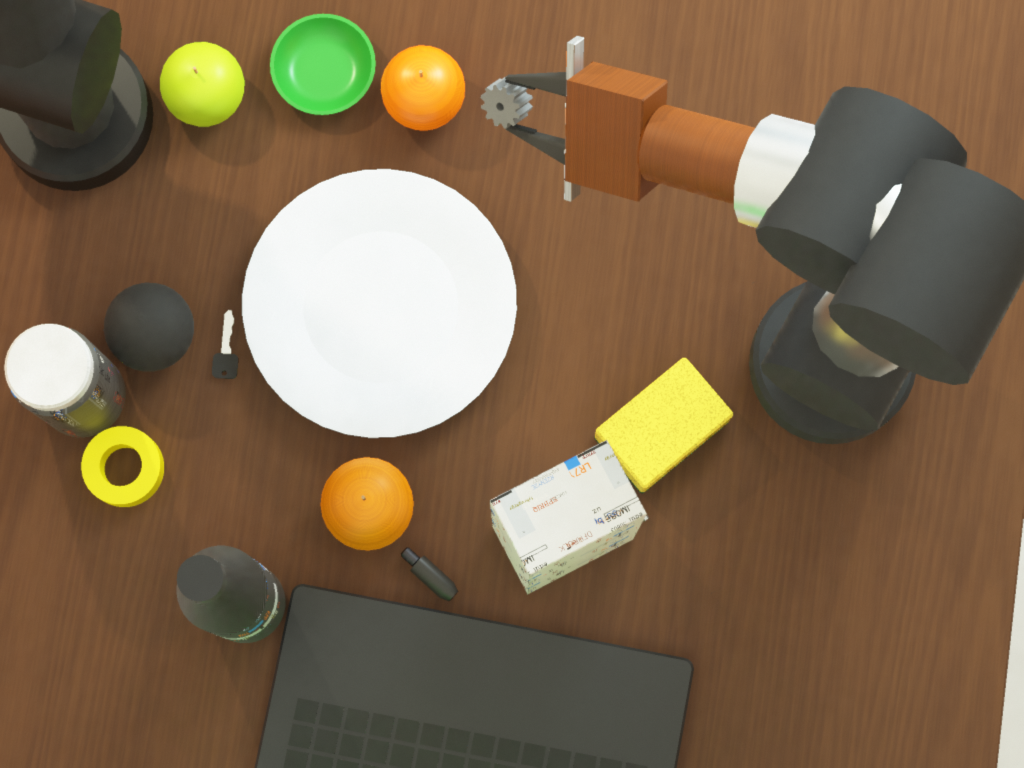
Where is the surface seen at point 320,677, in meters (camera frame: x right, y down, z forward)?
(-0.142, 0.218, 1.558)

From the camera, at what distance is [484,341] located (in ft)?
5.246

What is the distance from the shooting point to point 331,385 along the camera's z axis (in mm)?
1599

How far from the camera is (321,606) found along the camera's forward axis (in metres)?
1.567

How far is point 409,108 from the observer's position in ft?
5.228

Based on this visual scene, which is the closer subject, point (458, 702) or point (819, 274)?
point (819, 274)

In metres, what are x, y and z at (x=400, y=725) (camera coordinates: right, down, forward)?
(-0.082, 0.252, 1.551)

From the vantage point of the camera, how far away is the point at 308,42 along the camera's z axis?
5.414 feet

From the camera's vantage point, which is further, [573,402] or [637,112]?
[573,402]

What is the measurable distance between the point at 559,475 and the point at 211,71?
0.430 meters

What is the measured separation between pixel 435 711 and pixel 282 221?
15.33 inches

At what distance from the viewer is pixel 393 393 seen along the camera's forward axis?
5.246 feet

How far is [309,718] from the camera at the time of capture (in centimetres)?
155.2

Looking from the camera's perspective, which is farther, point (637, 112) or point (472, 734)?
point (472, 734)

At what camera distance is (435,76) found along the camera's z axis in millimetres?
1589

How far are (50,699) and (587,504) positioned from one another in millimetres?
450

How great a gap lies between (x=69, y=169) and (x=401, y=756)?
0.510 metres
